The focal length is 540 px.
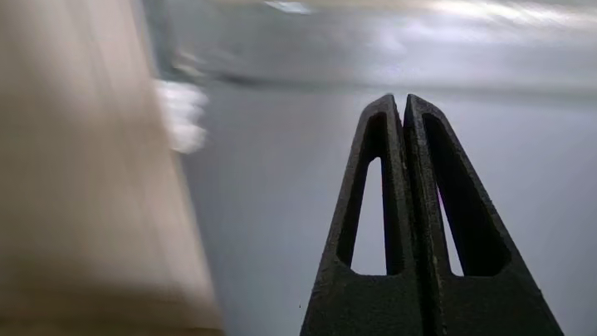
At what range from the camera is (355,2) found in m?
0.412

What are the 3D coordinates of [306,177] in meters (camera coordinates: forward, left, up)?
(0.569, -0.011, -0.009)

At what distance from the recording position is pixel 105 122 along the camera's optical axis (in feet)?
2.196

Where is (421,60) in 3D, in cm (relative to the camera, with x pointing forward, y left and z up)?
(44.0, -10.4, 9.1)

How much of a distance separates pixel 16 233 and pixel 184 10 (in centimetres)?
60.3

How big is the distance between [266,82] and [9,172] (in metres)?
0.461

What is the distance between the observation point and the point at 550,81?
44.3 cm

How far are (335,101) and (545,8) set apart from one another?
19.5 cm

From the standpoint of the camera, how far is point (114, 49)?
0.584 meters

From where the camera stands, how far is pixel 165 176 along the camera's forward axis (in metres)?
0.734

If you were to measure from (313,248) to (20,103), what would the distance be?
384mm

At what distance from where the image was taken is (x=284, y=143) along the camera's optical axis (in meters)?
0.534

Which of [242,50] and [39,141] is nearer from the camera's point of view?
[242,50]

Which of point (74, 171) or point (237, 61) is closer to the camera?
point (237, 61)

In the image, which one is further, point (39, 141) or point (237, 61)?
point (39, 141)

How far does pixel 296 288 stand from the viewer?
75.4 centimetres

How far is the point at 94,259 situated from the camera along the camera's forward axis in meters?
0.914

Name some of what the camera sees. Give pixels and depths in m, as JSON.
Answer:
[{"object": "drawer", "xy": [469, 27], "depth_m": 0.412}]
